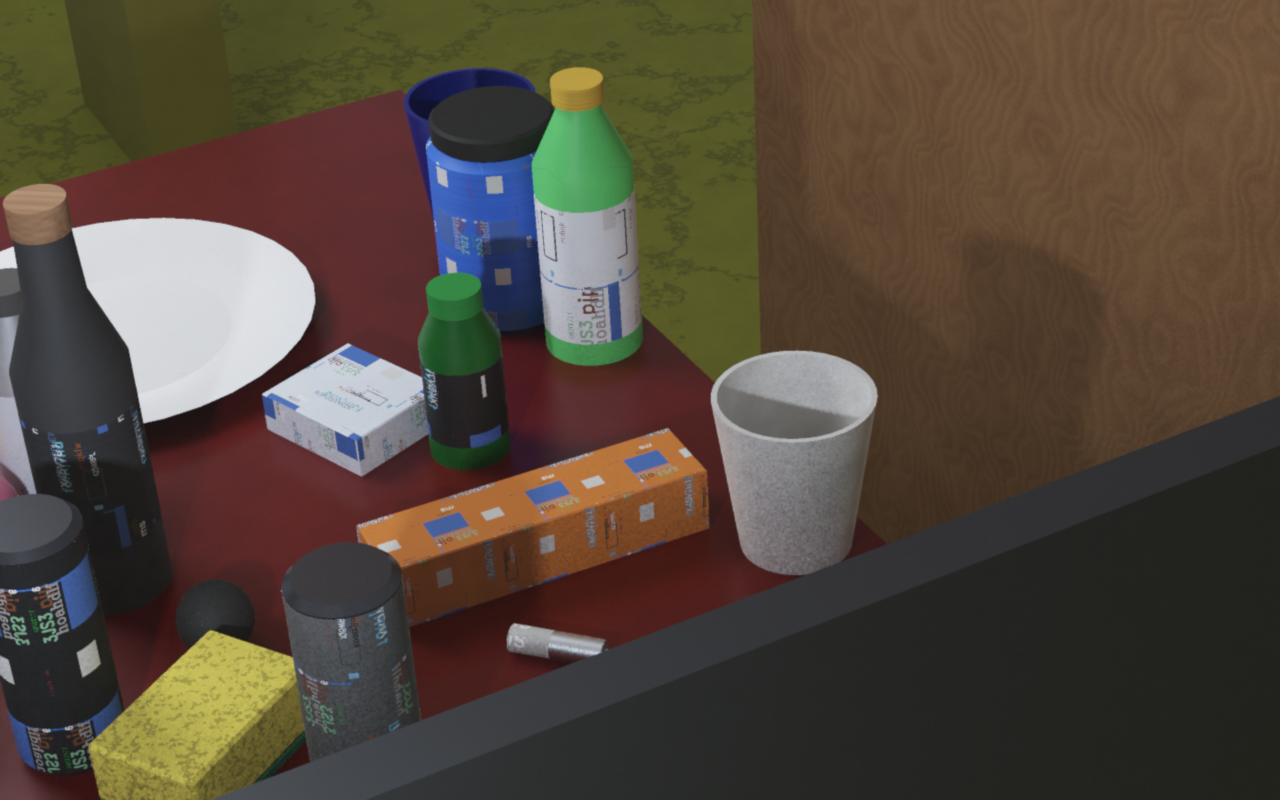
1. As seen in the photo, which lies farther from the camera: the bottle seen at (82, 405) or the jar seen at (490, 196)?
the jar
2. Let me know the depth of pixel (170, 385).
1.43 m
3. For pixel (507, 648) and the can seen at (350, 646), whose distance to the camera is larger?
pixel (507, 648)
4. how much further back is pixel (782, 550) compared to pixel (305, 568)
0.19 m
